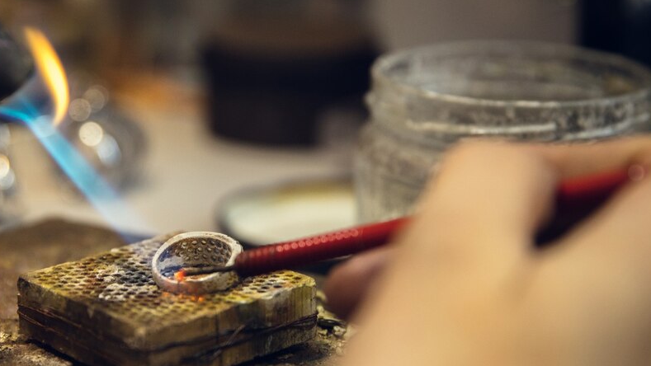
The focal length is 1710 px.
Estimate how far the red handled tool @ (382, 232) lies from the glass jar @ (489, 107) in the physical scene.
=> Around 0.102 m.
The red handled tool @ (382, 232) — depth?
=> About 0.354 m from the camera.
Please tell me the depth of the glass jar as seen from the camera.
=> Roughly 0.444 m from the viewpoint.
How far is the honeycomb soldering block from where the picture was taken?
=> 0.360 m, roughly.
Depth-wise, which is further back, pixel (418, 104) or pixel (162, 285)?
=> Pixel (418, 104) lies farther out.
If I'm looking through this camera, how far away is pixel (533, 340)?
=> It's roughly 0.299 m from the lens.
